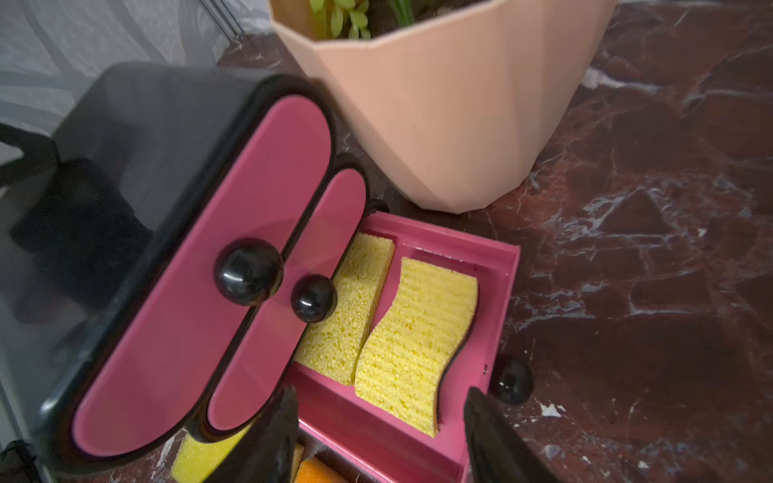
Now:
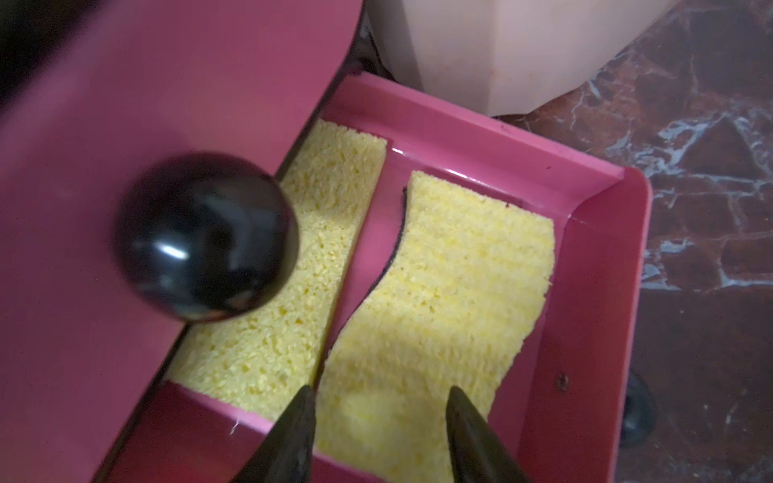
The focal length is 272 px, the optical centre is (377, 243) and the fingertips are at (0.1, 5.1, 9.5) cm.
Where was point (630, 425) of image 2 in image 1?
[515, 390]
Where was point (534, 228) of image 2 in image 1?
[466, 283]
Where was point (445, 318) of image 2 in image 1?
[417, 332]
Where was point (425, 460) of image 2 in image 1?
[406, 405]
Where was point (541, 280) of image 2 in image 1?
[468, 311]
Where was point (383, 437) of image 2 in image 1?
[386, 392]
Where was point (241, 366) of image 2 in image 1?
[325, 356]
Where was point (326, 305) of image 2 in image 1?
[362, 327]
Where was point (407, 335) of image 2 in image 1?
[398, 341]
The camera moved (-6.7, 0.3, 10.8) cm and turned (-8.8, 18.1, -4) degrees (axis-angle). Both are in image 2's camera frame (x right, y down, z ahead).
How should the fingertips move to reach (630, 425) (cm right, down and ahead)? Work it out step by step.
Same point in image 1: (515, 390)
Lens distortion: small
With the camera's turn undone = (515, 390) rotated by (8.8, -18.1, 4) degrees = (406, 334)
Disparity in x = 406 - 630 = -224 px
Pixels from centre = 406 - 377 = 29 px
Depth = (focal length · move right - pixels from centre · move ahead) / disparity = (272 · (-6.7) - 29 · 10.8) / (-224) = (-1822.4 - 313.2) / (-224) = -2135.6 / (-224) = 9.5 cm
Right of the camera ≈ 8.9 cm
Down from the camera ≈ 5.9 cm
Offset = (right, down, depth) - fingertips = (8.9, 5.9, 9.5) - (0.1, 5.1, 9.5) = (8.8, 0.8, 0.0) cm
Between the fingers? no
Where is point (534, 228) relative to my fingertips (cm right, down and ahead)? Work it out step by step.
Same point in image 1: (466, 283)
Lens distortion: small
With the camera's turn undone = (466, 283) rotated by (8.8, -18.1, 4) degrees = (375, 243)
Disparity in x = 375 - 534 = -159 px
Pixels from centre = 375 - 377 = -2 px
Depth = (focal length · move right - pixels from centre · move ahead) / disparity = (272 · (-6.7) - (-2) · 10.8) / (-159) = (-1822.4 - (-21.6)) / (-159) = -1800.8 / (-159) = 11.3 cm
Right of the camera = (x - centre x) · depth / focal length = (534 - 377) · 11.3 / 272 = 6.5 cm
Down from the camera = (y - centre y) · depth / focal length = (228 - 243) · 11.3 / 272 = -0.6 cm
Offset = (right, down, depth) - fingertips = (6.5, -0.6, 11.3) - (0.1, 5.1, 9.5) = (6.4, -5.7, 1.8) cm
Between the fingers? no
